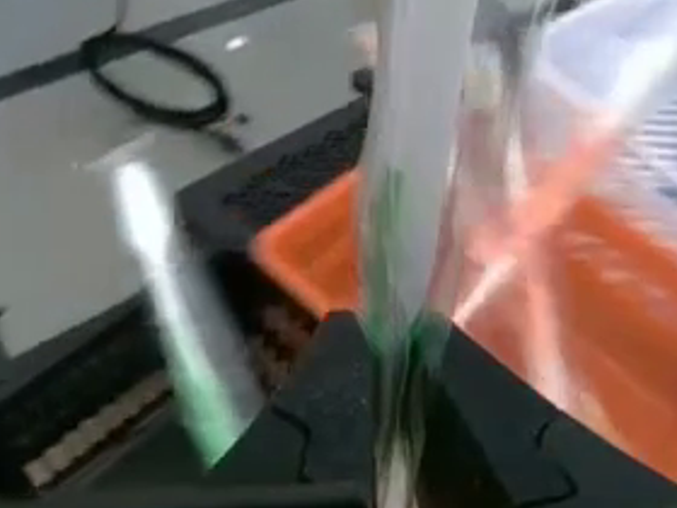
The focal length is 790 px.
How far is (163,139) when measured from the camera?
1.52 metres

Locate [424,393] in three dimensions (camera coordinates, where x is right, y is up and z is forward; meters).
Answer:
(0.009, -0.015, 0.087)

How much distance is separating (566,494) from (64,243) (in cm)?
137.2

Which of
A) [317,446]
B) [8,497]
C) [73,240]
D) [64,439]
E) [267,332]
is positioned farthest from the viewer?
[73,240]

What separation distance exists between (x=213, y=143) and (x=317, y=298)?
1.32 metres

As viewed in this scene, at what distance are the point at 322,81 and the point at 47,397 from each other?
149.8cm

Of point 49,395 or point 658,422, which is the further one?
point 658,422

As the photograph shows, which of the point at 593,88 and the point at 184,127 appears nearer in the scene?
the point at 593,88

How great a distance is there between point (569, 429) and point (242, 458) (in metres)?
0.03

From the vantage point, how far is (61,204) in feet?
4.57

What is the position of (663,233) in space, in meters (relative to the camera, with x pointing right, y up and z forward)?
(0.114, 0.008, 0.278)

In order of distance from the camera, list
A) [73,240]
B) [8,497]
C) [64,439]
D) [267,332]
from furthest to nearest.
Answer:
[73,240], [267,332], [64,439], [8,497]

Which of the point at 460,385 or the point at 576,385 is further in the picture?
the point at 576,385

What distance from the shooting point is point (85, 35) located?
5.516 ft

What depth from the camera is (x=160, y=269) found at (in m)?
0.24

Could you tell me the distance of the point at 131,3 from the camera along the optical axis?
1765 mm

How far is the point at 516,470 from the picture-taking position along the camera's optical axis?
6.6cm

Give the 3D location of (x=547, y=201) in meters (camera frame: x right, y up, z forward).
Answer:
(0.073, 0.019, 0.275)

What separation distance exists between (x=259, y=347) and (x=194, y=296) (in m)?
0.04

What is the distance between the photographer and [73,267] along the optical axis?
4.318 ft

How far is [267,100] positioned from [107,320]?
141.6cm

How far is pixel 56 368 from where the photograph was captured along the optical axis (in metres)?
0.23

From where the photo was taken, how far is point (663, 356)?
0.29 m
